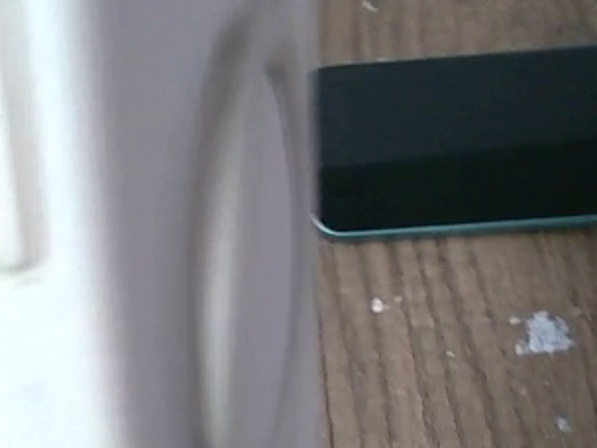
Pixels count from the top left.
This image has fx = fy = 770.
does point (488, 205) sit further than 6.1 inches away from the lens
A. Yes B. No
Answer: A.
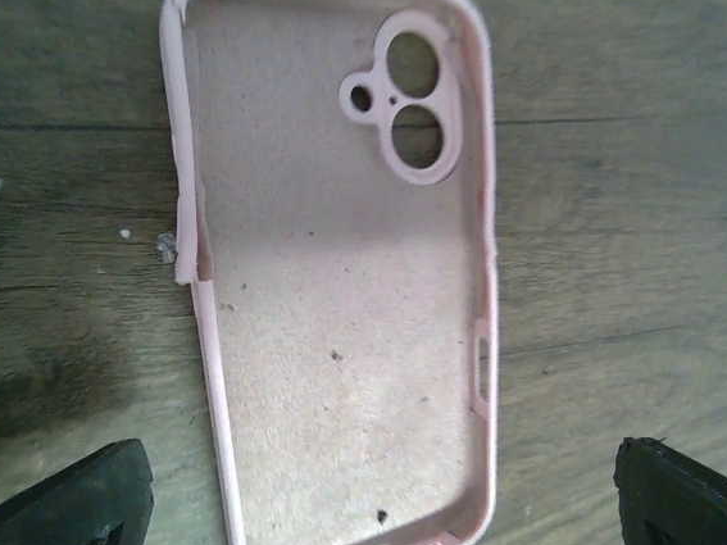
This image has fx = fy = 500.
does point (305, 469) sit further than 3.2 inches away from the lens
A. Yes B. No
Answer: A.
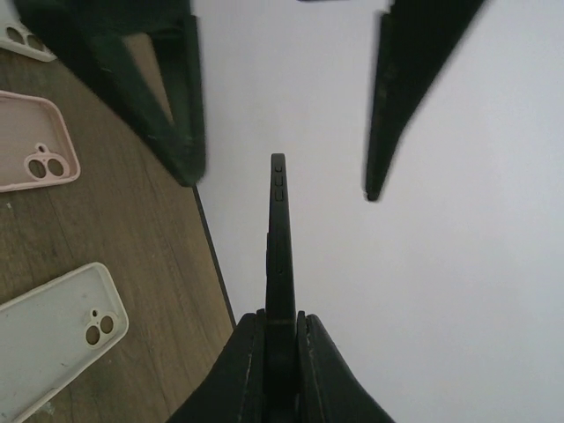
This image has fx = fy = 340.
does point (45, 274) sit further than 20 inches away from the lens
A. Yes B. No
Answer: B.
